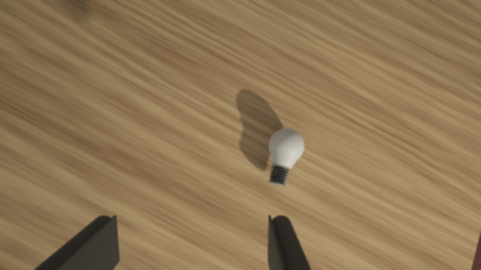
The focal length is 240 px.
(1) How far left/right, up/down and in/out from the fingertips is the surface at (46, 32)? No need to be exact. Use a full sentence.
Solution: The TCP reaches the surface at (46, 32) after a tool-frame translation of 14cm left, 11cm up and 11cm forward.
(2) How far left/right, up/down and in/out from the fingertips is the surface at (21, 176)? No need to be exact. Use a full sentence.
Solution: The TCP reaches the surface at (21, 176) after a tool-frame translation of 14cm left, 0cm up and 7cm forward.
(3) How far left/right, up/down and in/out from the fingertips is the bulb? No need to be exact. Use a full sentence.
Solution: The TCP reaches the bulb after a tool-frame translation of 5cm right, 2cm up and 8cm forward.
(4) Along the line the hand is pointing, how far ahead of the fingertips does the surface at (279, 193) lie? No need to be exact. Use a full sentence.
Solution: For the fingertips to be even with the surface at (279, 193), the arm must advance 9cm.
(5) What's the horizontal offset of the surface at (279, 193) from the tool tip in this view? No need to be exact. Use a full sentence.
Solution: I need to move sideways to line up with the surface at (279, 193), and the move is 5cm right.
